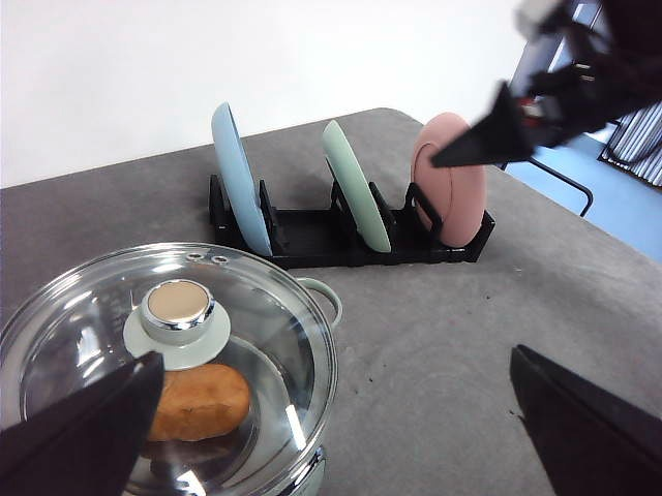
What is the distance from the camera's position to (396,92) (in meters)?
1.216

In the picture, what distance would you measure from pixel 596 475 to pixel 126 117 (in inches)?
31.74

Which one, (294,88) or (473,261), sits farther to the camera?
(294,88)

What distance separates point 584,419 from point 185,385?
347mm

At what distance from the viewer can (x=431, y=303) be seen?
65.9 cm

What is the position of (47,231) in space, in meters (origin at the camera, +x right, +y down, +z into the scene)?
(-0.389, -0.020, 0.618)

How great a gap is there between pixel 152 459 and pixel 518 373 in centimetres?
38.4

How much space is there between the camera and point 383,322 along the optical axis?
1.999 feet

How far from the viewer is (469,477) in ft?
1.542

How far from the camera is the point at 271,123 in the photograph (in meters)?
0.970

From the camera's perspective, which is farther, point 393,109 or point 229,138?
point 393,109

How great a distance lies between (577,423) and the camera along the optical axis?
0.277ft

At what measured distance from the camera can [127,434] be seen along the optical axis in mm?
89

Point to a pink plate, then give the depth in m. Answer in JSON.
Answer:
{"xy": [453, 191], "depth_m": 0.642}

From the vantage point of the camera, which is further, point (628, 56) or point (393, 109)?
point (393, 109)

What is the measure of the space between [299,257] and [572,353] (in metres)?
0.392

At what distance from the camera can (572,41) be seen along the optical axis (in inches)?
14.52

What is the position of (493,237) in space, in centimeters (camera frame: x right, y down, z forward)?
(26.2, -1.8, 82.3)

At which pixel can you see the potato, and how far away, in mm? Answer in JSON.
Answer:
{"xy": [202, 400], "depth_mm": 371}
